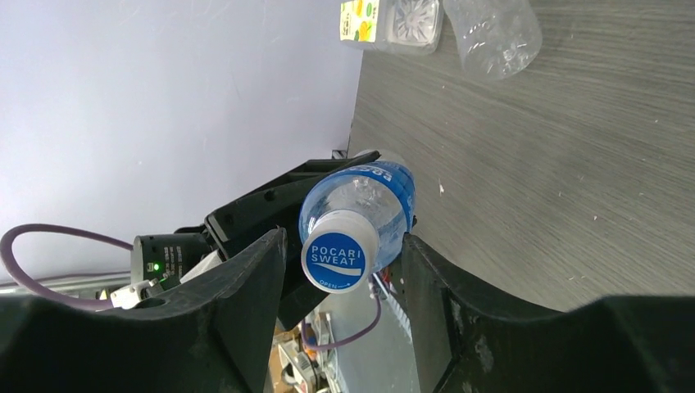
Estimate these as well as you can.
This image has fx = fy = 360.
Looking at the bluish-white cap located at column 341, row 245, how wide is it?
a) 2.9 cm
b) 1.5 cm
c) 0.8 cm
a
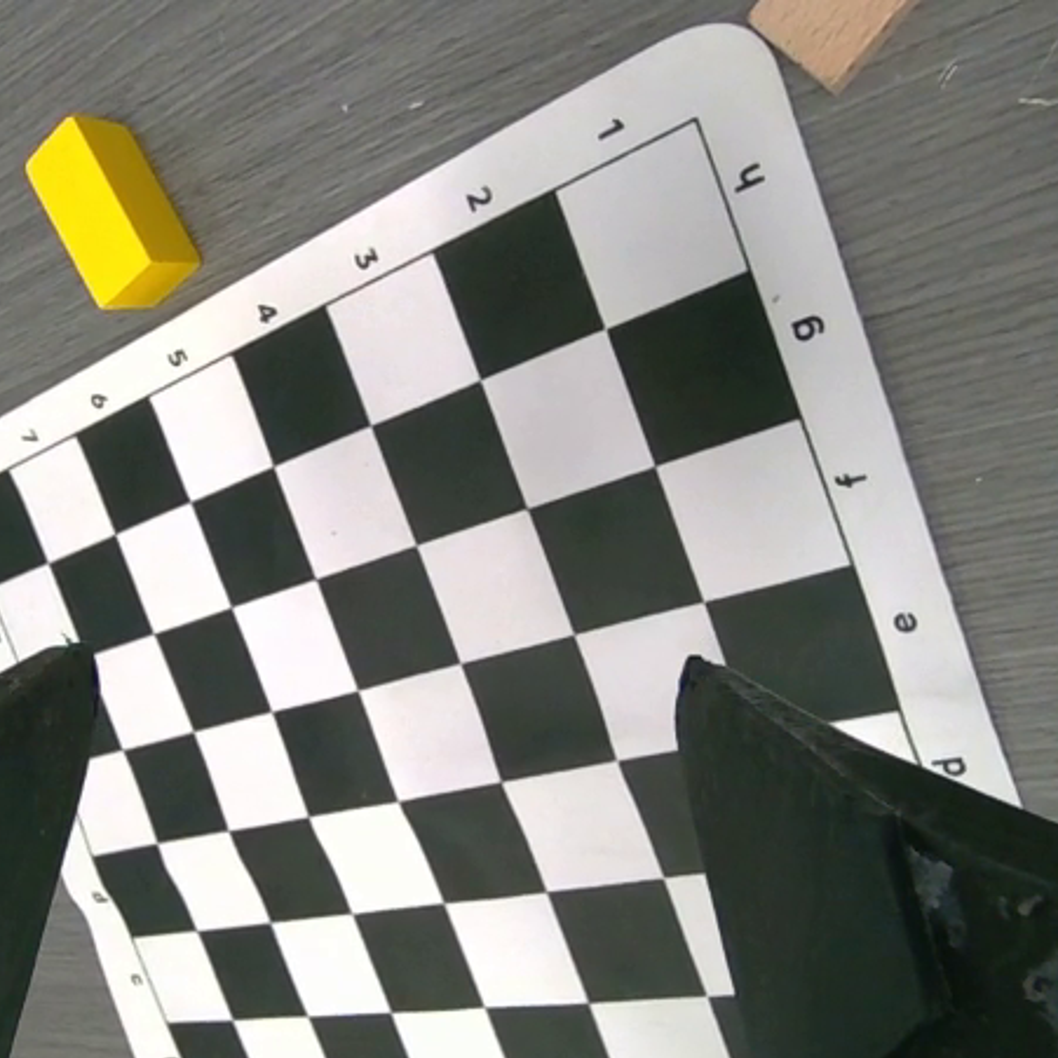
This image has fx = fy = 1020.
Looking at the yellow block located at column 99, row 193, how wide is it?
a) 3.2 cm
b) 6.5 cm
a
